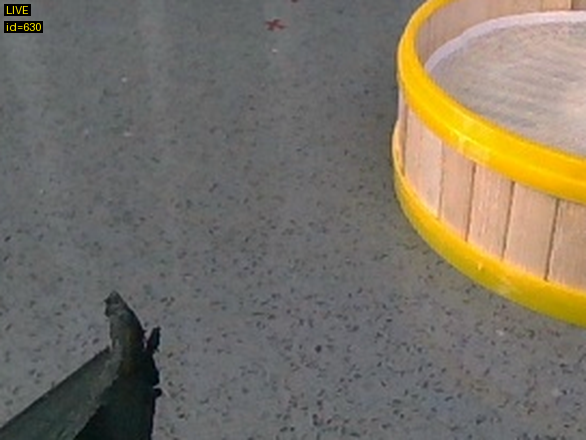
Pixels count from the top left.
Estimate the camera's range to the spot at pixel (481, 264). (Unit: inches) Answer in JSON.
{"answer_in": 12.7}
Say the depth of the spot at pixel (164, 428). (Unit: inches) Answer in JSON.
{"answer_in": 11.1}
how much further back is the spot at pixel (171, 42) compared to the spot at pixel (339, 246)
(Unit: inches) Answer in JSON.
{"answer_in": 6.8}
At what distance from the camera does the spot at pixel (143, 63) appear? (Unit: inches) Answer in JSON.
{"answer_in": 19.9}
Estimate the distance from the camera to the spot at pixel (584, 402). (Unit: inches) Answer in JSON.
{"answer_in": 10.9}
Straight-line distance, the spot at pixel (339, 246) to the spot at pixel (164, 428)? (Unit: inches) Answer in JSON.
{"answer_in": 4.2}
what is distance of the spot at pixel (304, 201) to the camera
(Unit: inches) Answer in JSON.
{"answer_in": 15.0}
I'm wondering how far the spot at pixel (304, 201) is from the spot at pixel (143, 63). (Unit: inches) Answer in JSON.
{"answer_in": 6.8}
